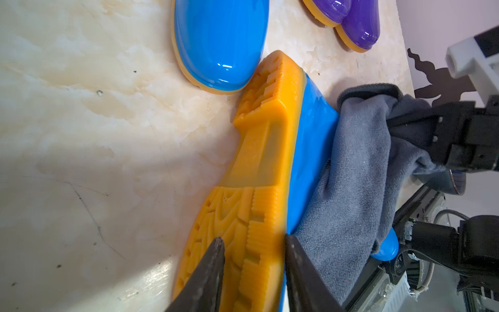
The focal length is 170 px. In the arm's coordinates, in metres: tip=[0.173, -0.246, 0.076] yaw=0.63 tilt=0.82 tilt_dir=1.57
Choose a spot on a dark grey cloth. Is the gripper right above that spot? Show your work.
Dark grey cloth: pixel (343, 228)
Where the gripper would land: (251, 248)
Gap right in the image ~ 0.111 m
Gap up in the image ~ -0.007 m (measured parallel to the ground, though from here the point appears above the landing spot)
Image right, in the arm's axes = (cos(yaw), sin(yaw)) = (cos(0.63), sin(0.63)) = (0.808, 0.589)
Image up, in the arm's axes = (-sin(yaw), cos(yaw)) = (-0.589, 0.808)
Move = gap right * image right + gap up * image up = 0.111 * (0.808, 0.589) + (-0.007) * (-0.589, 0.808) = (0.094, 0.060) m
Goal = tip + move = (0.173, -0.246) + (0.094, 0.060) = (0.267, -0.186) m
Distance to move = sqrt(0.094**2 + 0.060**2) = 0.112 m
Lined up (within 0.02 m)? 0.112 >= 0.02, so no
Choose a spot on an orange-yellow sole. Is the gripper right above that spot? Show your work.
Orange-yellow sole: pixel (243, 212)
Where the gripper would land: (251, 248)
Gap right in the image ~ -0.002 m
Gap up in the image ~ 0.018 m
Image right, in the arm's axes = (cos(yaw), sin(yaw)) = (cos(0.63), sin(0.63)) = (0.808, 0.589)
Image up, in the arm's axes = (-sin(yaw), cos(yaw)) = (-0.589, 0.808)
Move = gap right * image right + gap up * image up = -0.002 * (0.808, 0.589) + 0.018 * (-0.589, 0.808) = (-0.012, 0.013) m
Goal = tip + move = (0.173, -0.246) + (-0.012, 0.013) = (0.161, -0.233) m
Distance to move = sqrt((-0.012)**2 + 0.013**2) = 0.018 m
Lined up (within 0.02 m)? 0.018 < 0.02, so yes
